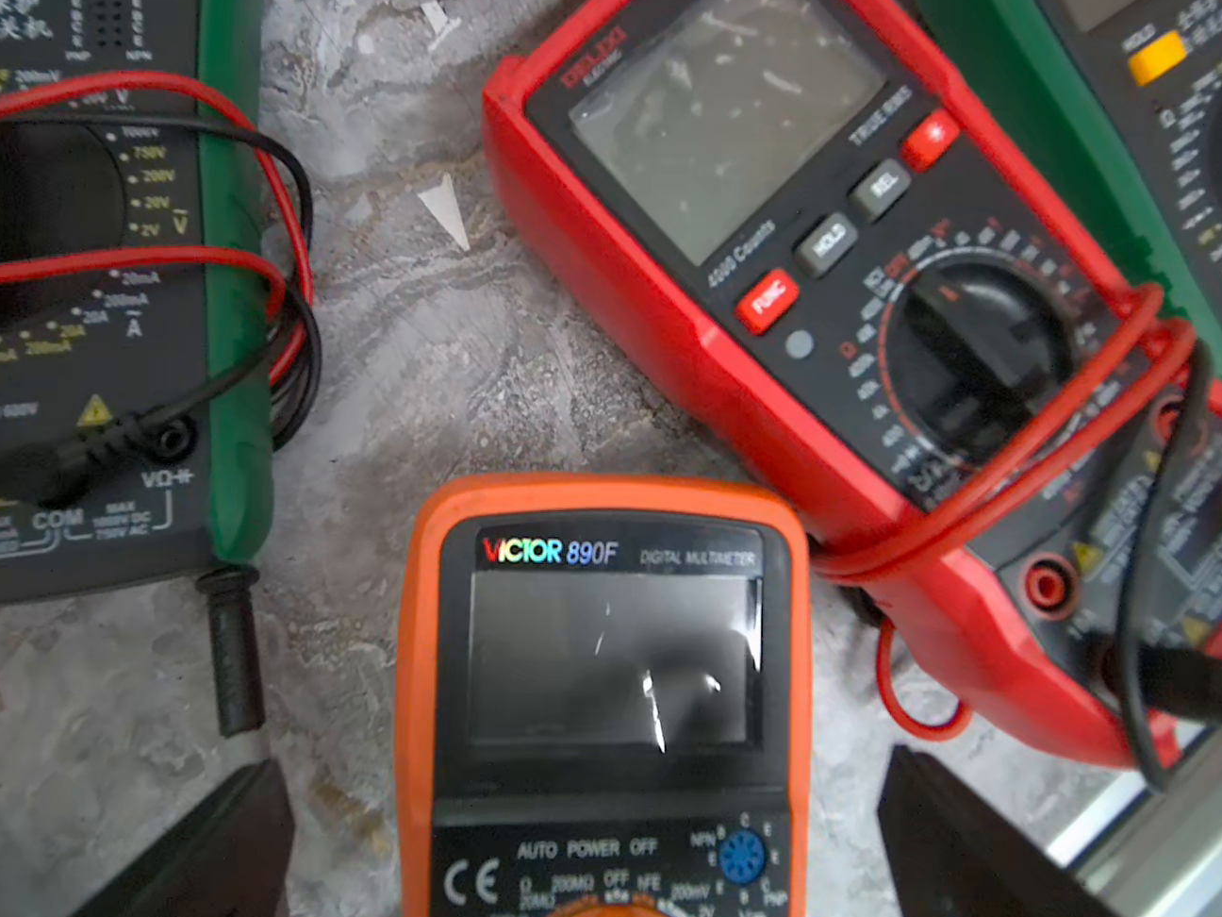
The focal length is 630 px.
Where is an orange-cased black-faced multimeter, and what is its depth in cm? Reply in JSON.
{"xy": [603, 616], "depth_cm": 10.5}
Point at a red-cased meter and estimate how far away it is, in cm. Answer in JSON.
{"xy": [761, 180], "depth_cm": 11.9}
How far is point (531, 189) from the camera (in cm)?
12.1
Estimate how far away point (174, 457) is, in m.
0.12
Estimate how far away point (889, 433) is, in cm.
11.3
